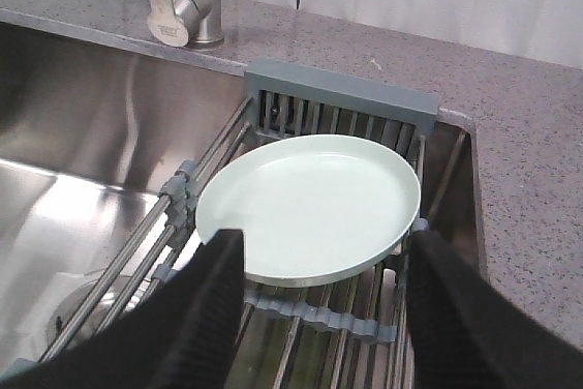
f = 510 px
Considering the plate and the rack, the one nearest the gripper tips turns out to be the plate.
